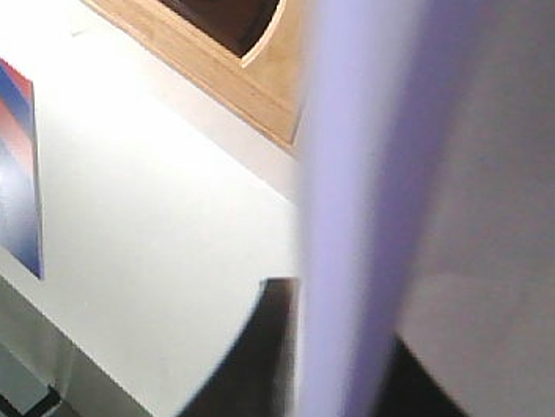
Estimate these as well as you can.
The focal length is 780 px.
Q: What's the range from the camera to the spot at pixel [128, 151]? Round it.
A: 119 centimeters.
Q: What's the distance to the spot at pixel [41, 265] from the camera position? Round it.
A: 164 centimeters.
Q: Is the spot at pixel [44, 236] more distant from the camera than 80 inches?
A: Nope.
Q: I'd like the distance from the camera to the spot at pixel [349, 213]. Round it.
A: 11 centimeters.
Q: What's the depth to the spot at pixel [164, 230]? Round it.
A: 125 centimeters.
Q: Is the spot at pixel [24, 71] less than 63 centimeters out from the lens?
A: Nope.
